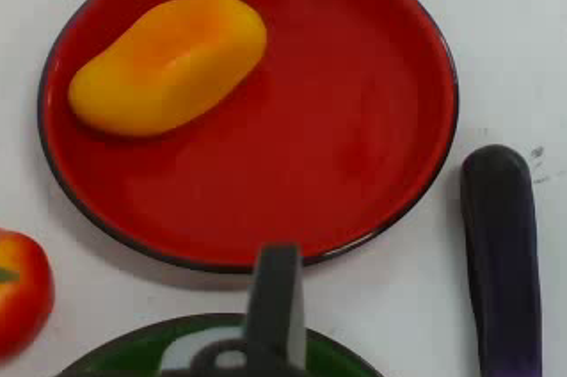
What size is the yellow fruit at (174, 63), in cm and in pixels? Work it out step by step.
Real span ≈ 11.2 cm
Endpoints: (98, 129), (244, 4)
Span in the image = √((244 - 98)² + (129 - 4)²) = 192 px
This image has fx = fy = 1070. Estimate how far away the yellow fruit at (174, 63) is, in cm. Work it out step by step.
Distance = focal length · real span / span in the image = 1070 · 11.2 / 192 = 62.4 cm
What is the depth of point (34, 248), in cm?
55.0
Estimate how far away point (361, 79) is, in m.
0.647
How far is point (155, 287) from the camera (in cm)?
56.9
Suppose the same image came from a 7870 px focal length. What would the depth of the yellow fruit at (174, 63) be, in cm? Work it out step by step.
Distance = focal length · real span / span in the image = 7870 · 11.2 / 192 = 459.1 cm
